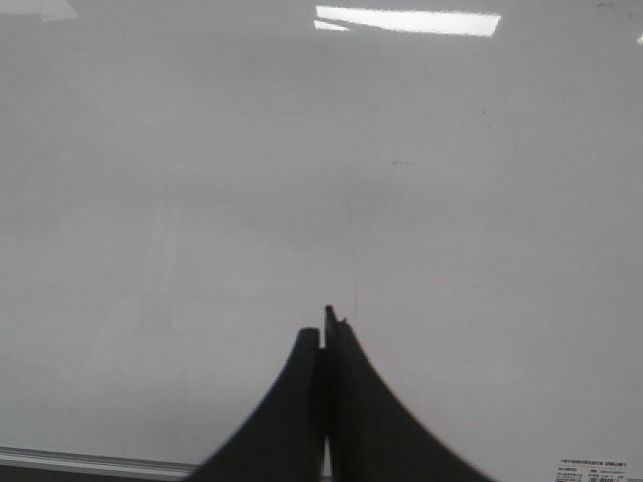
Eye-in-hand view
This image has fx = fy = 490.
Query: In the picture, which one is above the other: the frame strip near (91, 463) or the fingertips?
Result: The fingertips.
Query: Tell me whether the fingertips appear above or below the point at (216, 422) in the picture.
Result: Above.
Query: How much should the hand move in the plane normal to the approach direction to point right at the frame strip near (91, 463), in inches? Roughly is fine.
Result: Left 7 inches, then down 9 inches.
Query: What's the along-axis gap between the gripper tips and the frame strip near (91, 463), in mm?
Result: 196 millimeters.
